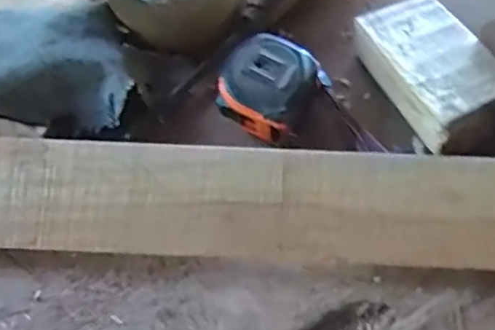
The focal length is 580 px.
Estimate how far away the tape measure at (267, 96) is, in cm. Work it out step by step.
Opposite edges: (303, 47), (242, 128)
Actual size ≈ 6.9 cm
Apparent size = √((303 − 242)² + (128 − 47)²) = 101 px
Depth = focal length × actual size ÷ apparent size = 580 × 6.9 ÷ 101 = 39.6 cm
